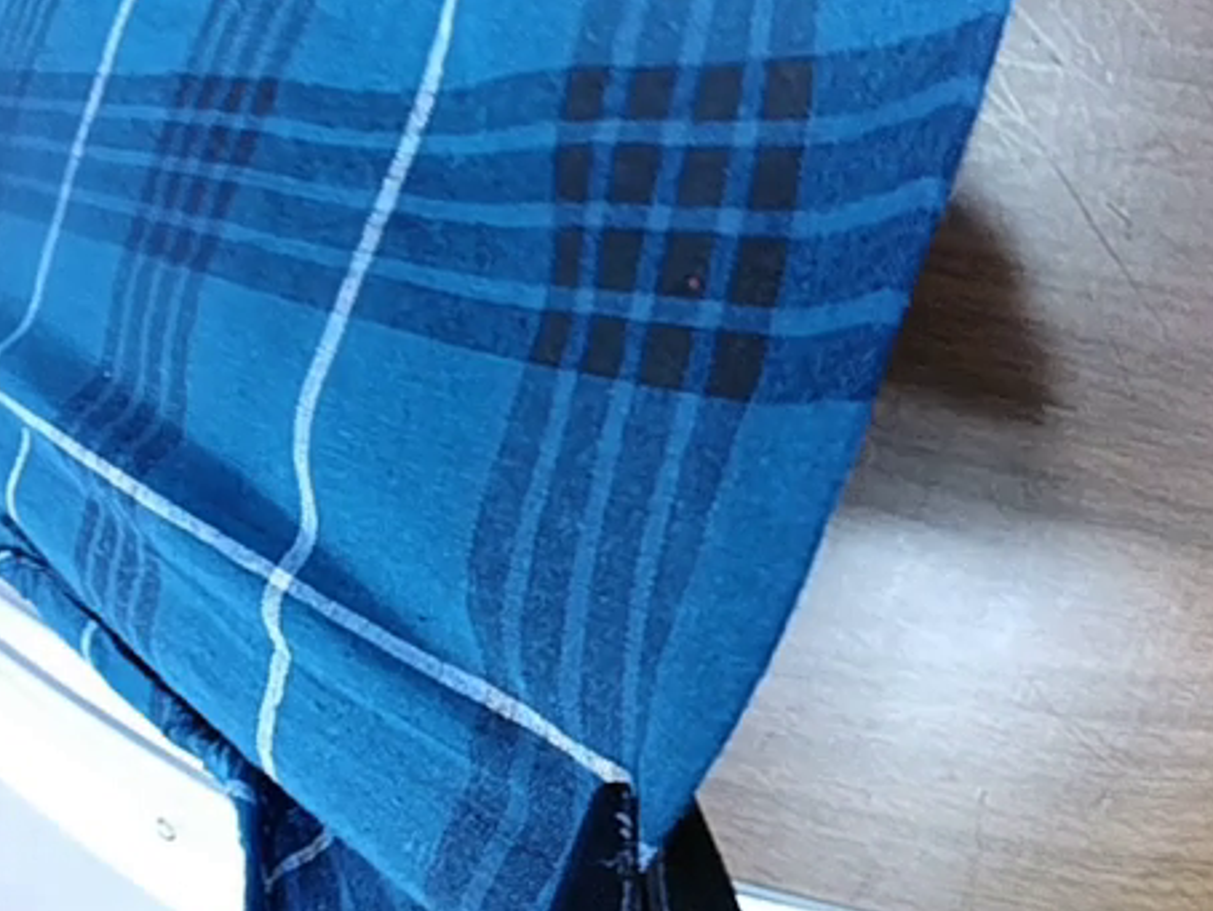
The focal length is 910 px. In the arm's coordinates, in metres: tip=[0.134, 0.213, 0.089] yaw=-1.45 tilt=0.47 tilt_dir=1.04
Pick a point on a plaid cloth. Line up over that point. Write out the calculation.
Plaid cloth: at (404, 129)
Going straight down, the gripper lands at: (800, 575)
Offset right in the picture ≈ -0.072 m
Offset up in the picture ≈ 0.085 m
Picture right, in the arm's axes = (cos(yaw), sin(yaw)) = (cos(-1.45), sin(-1.45)) = (0.121, -0.993)
Picture up, in the arm's axes = (-sin(yaw), cos(yaw)) = (0.993, 0.121)
Move = offset right × picture right + offset up × picture up = -0.072 × (0.121, -0.993) + 0.085 × (0.993, 0.121) = (0.076, 0.082) m
New position = tip + move = (0.134, 0.213) + (0.076, 0.082) = (0.210, 0.295) m
Distance to move = √(0.076² + 0.082²) = 0.112 m
Lined up to begin with (within 0.02 m)? 0.112 ≥ 0.02, so no
